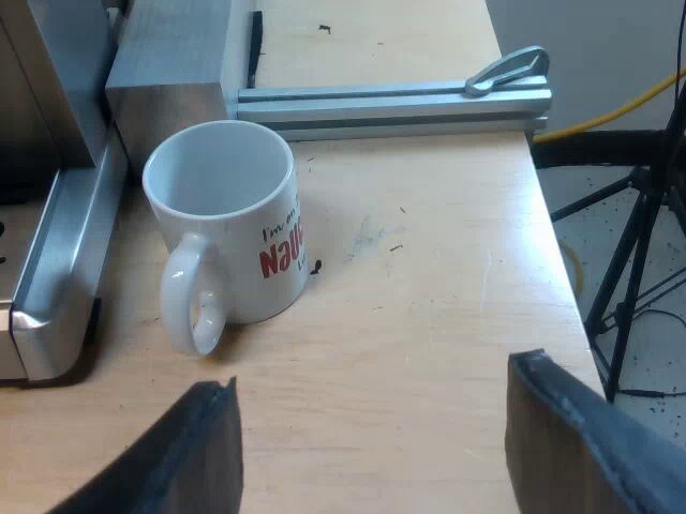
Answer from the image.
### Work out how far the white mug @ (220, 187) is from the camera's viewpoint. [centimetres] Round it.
41 cm, roughly.

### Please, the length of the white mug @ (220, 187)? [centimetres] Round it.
It's about 12 cm long.

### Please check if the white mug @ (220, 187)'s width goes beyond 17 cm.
no

